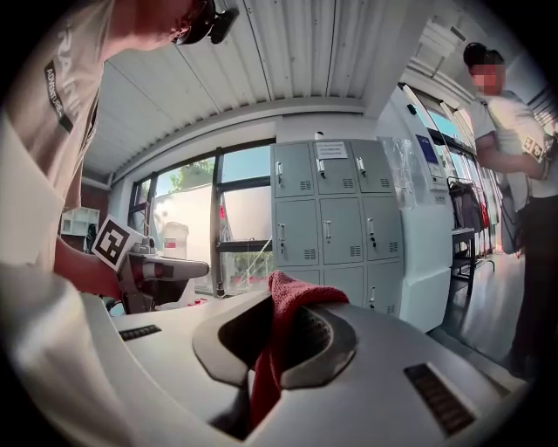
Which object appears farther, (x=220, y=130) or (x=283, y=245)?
(x=220, y=130)

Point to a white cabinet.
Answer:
(428, 219)

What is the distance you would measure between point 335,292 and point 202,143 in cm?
238.9

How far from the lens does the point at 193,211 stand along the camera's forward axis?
1.835 metres

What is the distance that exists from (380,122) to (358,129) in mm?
443

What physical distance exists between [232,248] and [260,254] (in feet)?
1.253

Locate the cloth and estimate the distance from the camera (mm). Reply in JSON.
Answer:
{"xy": [292, 293], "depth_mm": 86}

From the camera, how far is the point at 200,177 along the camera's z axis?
6.229ft

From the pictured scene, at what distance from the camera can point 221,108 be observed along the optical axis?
1.398 meters

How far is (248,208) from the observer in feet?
5.775

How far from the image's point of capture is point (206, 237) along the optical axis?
1.747 m

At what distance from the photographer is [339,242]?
78.8 centimetres

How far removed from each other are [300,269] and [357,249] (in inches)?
15.19

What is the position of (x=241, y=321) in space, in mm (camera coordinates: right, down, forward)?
(-23, 58, 67)

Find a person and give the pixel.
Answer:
(515,175)

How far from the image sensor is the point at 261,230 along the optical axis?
171.5cm

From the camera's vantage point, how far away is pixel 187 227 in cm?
133.8

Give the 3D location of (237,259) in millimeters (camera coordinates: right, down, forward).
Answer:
(-561, 462, 1661)

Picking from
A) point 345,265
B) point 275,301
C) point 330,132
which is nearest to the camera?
point 275,301

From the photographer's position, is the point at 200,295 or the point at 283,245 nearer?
the point at 283,245
